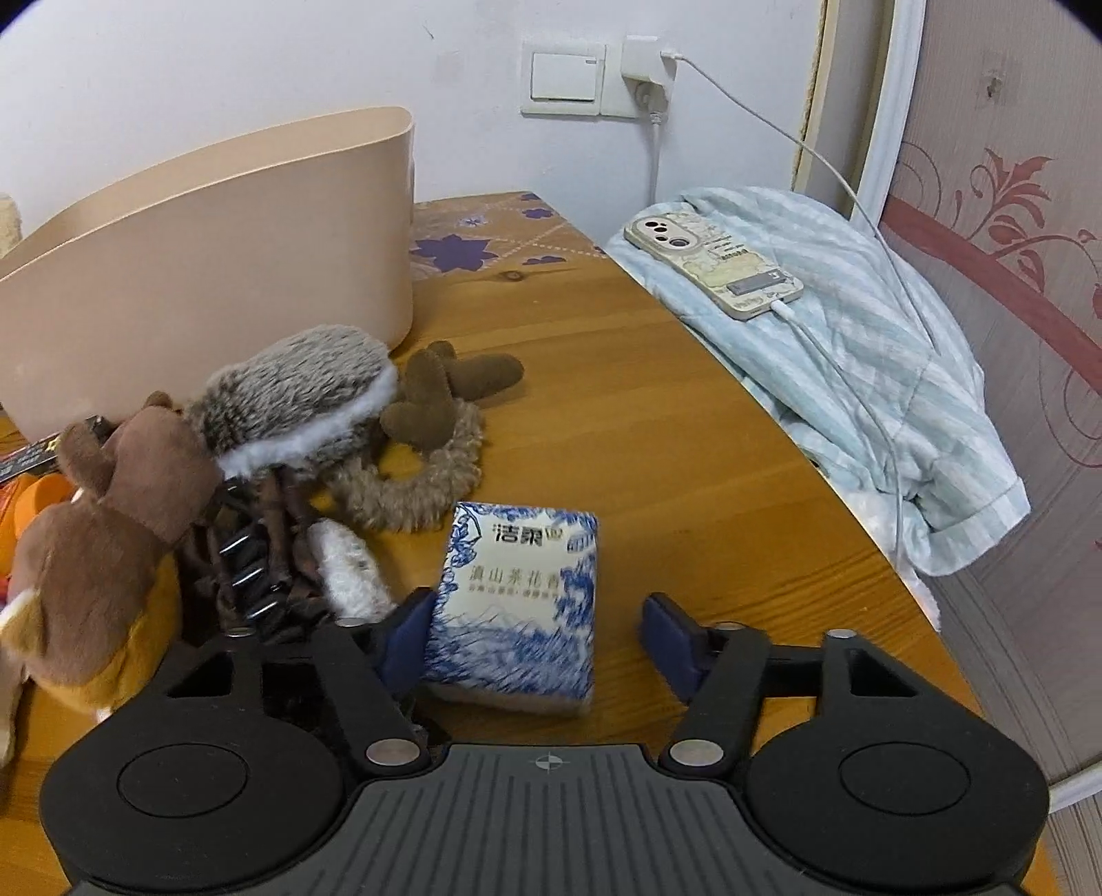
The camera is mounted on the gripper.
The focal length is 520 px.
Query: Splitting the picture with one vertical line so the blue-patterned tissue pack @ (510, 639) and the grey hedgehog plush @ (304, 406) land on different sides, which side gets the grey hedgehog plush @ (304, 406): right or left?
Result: left
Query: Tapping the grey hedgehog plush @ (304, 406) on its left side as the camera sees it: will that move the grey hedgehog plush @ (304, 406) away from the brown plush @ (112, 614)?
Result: yes
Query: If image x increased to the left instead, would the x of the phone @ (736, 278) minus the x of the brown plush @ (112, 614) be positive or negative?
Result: negative
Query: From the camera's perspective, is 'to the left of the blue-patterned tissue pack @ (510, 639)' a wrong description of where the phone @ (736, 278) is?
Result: yes
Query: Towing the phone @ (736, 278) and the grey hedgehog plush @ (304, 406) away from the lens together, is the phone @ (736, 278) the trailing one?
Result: no
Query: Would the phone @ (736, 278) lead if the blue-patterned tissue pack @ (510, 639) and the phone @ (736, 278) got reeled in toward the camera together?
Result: no
